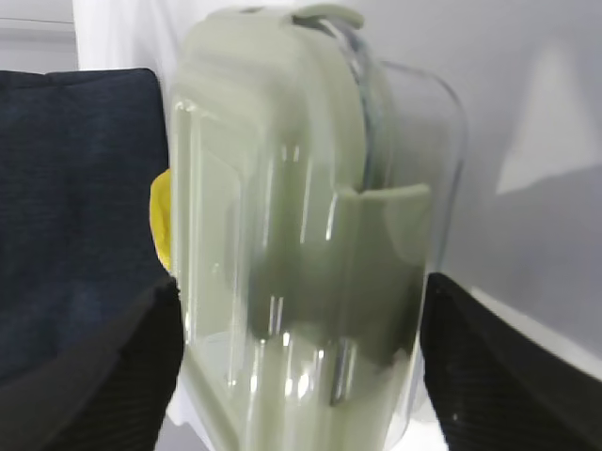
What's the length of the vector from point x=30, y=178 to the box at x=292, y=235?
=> 0.278 meters
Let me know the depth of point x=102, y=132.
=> 0.341 meters
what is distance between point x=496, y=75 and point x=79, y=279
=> 0.302 meters
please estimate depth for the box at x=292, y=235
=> 0.099 meters
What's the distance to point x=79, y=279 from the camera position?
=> 0.324 meters
